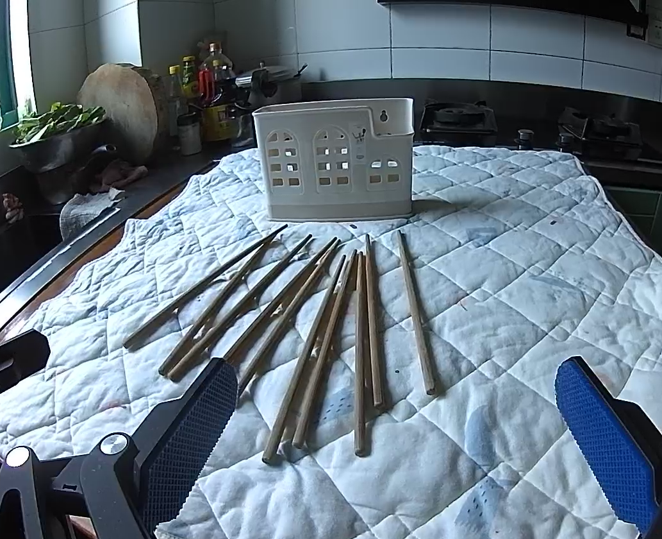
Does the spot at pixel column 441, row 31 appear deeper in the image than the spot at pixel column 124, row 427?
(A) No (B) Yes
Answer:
(B) Yes
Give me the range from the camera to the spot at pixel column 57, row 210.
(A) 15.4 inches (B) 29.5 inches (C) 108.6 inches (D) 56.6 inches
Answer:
(B) 29.5 inches
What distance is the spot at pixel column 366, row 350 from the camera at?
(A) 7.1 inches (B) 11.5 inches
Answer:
(B) 11.5 inches
